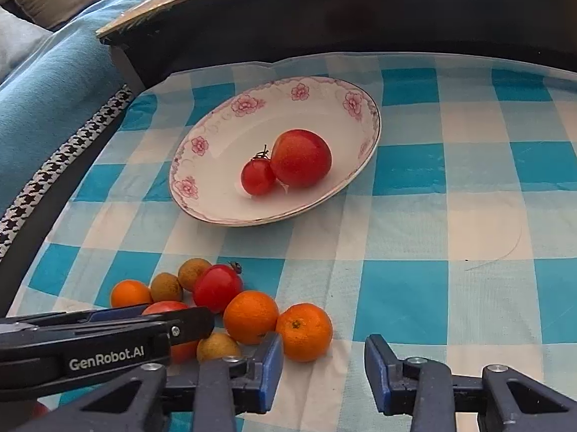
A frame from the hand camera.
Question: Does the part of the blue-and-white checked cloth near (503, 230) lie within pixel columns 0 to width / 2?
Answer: No.

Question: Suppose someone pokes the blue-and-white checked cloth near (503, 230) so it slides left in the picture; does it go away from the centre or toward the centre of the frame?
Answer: Toward the centre.

